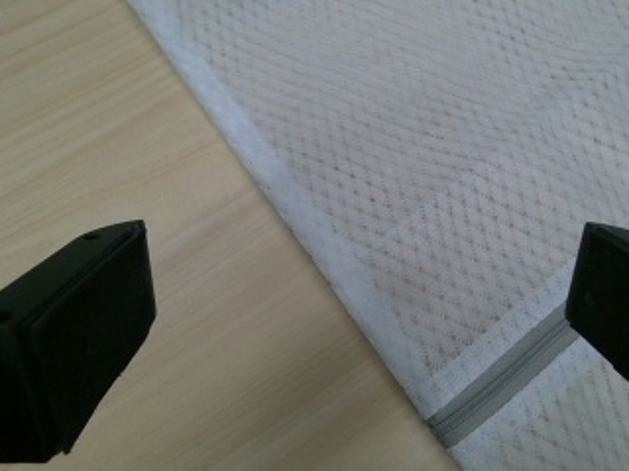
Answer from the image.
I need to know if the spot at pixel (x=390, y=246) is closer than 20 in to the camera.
yes
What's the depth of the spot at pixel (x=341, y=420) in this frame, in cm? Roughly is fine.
Somewhere near 16 cm.
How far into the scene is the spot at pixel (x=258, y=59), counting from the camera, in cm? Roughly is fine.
20 cm, roughly.
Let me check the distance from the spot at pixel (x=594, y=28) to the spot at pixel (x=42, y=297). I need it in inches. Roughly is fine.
Best guess: 9 in.
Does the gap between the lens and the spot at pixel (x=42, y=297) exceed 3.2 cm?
yes
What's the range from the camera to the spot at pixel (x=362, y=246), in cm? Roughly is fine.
Around 17 cm.
